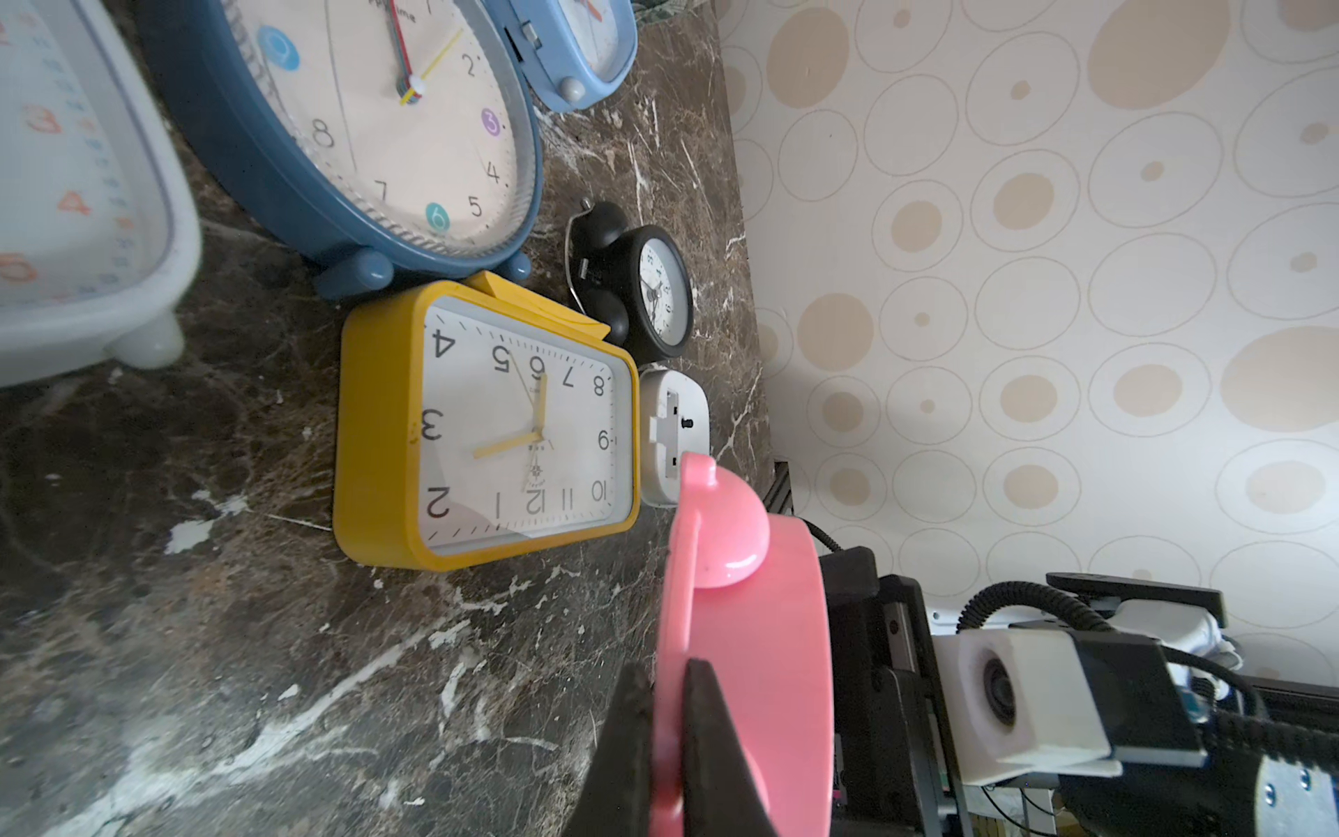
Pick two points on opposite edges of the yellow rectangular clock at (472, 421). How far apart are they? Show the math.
Physical size ≈ 14.9 cm
Edge pixels: (338, 421), (637, 421)
Size in pixels = 637 - 338 = 299 px
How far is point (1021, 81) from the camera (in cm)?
52.9
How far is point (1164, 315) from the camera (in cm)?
52.3
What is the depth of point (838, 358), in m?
0.685
